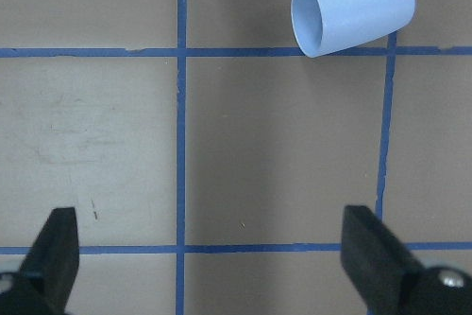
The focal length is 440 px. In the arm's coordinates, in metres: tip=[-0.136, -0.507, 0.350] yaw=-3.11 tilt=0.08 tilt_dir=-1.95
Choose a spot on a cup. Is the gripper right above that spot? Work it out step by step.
Cup: at (345, 12)
Where the gripper would land: (185, 102)
Offset right in the image ≈ 0.154 m
Offset up in the image ≈ 0.091 m
Image right, in the arm's axes = (cos(yaw), sin(yaw)) = (cos(-3.11), sin(-3.11)) = (-1.000, -0.032)
Image up, in the arm's axes = (-sin(yaw), cos(yaw)) = (0.032, -1.000)
Move = offset right · image right + offset up · image up = 0.154 · (-1.000, -0.032) + 0.091 · (0.032, -1.000) = (-0.151, -0.096) m
Goal = tip + move = (-0.136, -0.507) + (-0.151, -0.096) = (-0.287, -0.603) m
Distance to move = √((-0.151)² + (-0.096)²) = 0.179 m
Lined up (within 0.02 m)? 0.179 ≥ 0.02, so no
